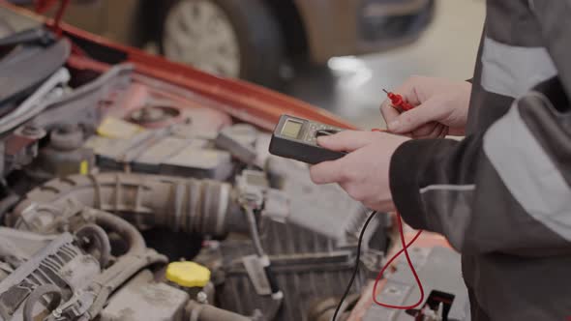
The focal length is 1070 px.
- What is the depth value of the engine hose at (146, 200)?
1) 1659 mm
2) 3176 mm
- 1) 1659 mm
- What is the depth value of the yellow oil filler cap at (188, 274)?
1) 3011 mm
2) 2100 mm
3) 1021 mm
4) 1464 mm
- 4) 1464 mm
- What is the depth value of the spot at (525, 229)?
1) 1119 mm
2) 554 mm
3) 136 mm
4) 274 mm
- 1) 1119 mm
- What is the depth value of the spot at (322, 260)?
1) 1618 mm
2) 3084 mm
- 1) 1618 mm
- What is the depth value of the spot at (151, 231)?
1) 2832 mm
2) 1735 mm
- 2) 1735 mm
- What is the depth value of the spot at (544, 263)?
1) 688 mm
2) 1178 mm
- 2) 1178 mm
